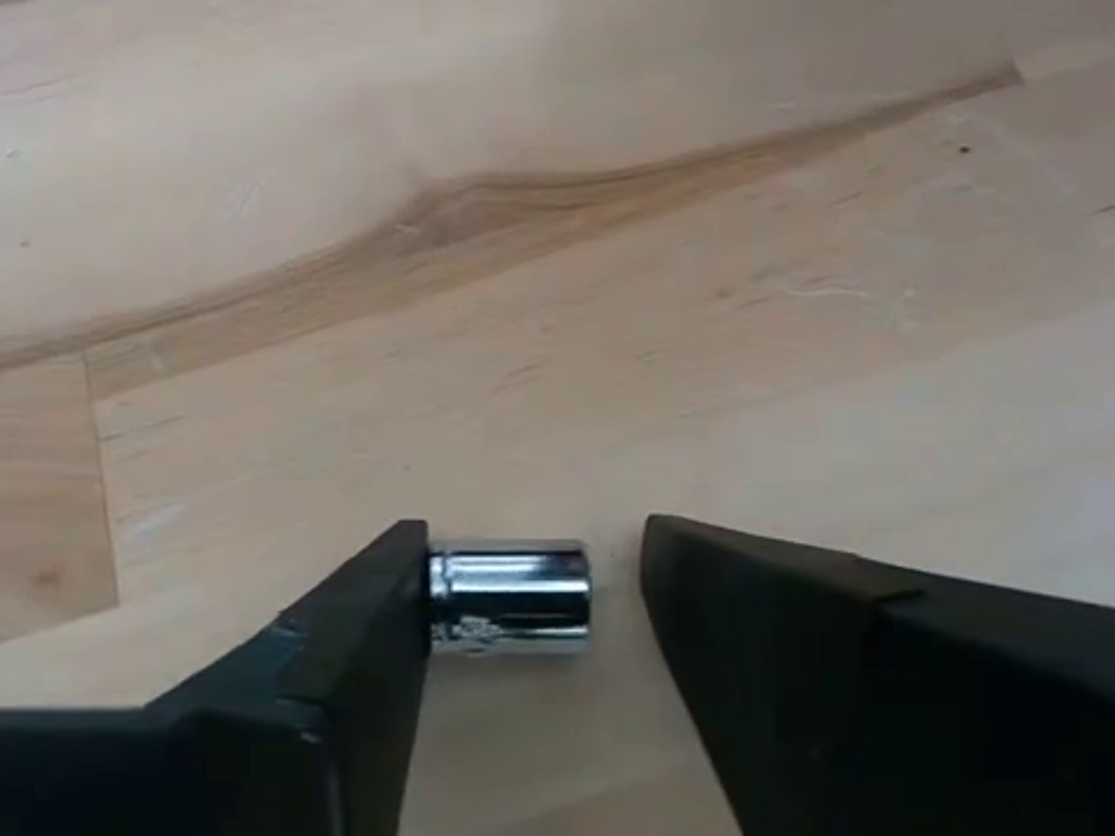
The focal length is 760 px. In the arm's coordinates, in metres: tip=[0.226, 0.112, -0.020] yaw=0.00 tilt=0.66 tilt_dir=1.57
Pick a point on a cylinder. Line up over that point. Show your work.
Cylinder: at (512, 584)
Where the gripper would land: (537, 556)
Offset right in the image ≈ -0.004 m
Offset up in the image ≈ -0.005 m
Image right, in the arm's axes = (cos(yaw), sin(yaw)) = (cos(0.00), sin(0.00)) = (1.000, 0.000)
Image up, in the arm's axes = (-sin(yaw), cos(yaw)) = (0.000, 1.000)
Move = offset right · image right + offset up · image up = -0.004 · (1.000, 0.000) + (-0.005) · (0.000, 1.000) = (-0.004, -0.005) m
Target = tip + move = (0.226, 0.112) + (-0.004, -0.005) = (0.222, 0.107) m
Length of the move = √((-0.004)² + (-0.005)²) = 0.006 m
Lined up before the move (within 0.02 m)? 0.006 < 0.02, so yes
